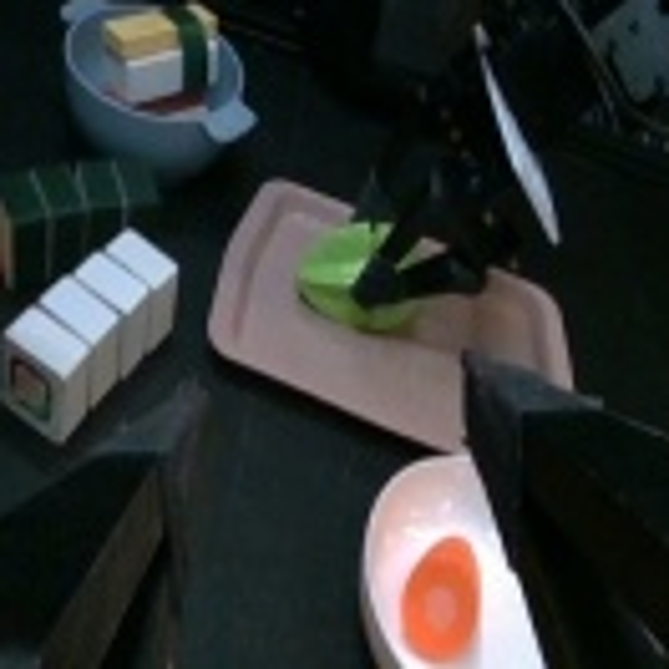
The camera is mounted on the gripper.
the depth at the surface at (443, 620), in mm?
390 mm
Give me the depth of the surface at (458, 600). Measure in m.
0.391 m
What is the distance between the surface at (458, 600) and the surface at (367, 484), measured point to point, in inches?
3.4 in
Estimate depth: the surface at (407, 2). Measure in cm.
64.8 cm
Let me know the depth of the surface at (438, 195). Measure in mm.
469 mm
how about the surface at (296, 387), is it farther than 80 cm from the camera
no
